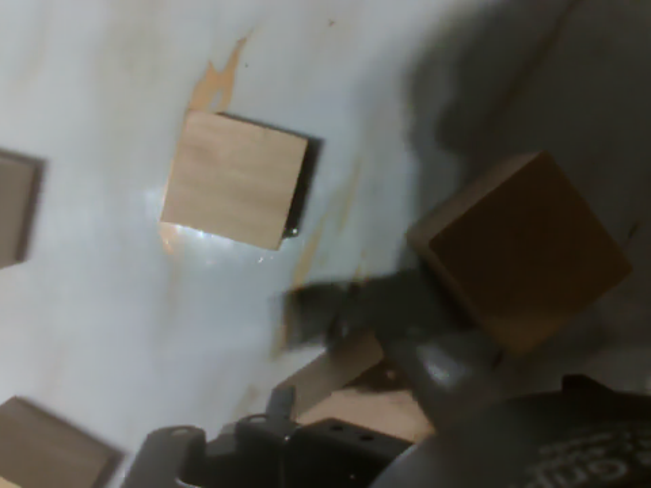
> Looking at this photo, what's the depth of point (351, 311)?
30.6 cm
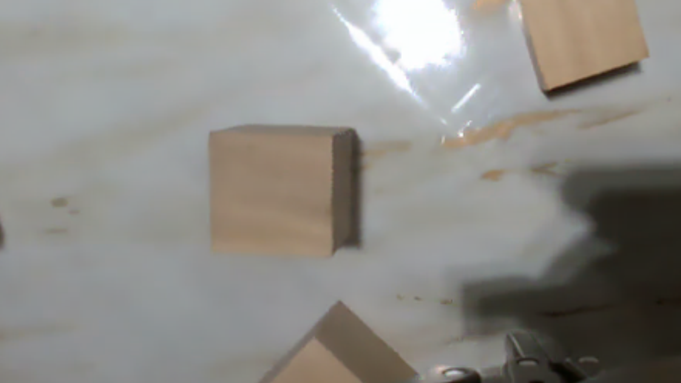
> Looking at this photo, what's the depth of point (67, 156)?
42.2 cm
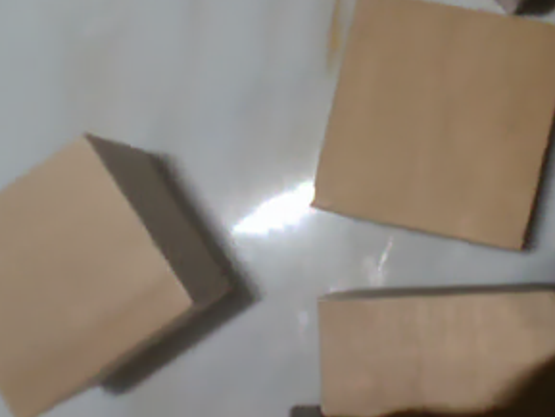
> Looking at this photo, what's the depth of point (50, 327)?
24.5 cm
